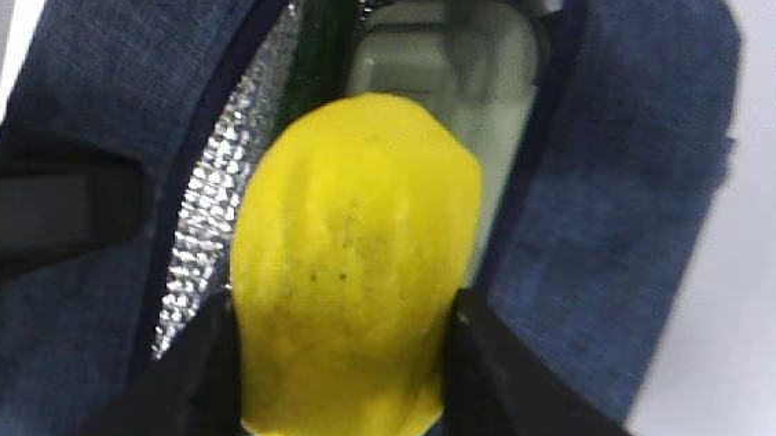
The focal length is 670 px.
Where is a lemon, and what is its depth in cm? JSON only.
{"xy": [351, 273], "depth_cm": 10.1}
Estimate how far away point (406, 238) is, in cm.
10.2
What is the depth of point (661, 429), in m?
0.261
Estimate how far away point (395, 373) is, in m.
0.106
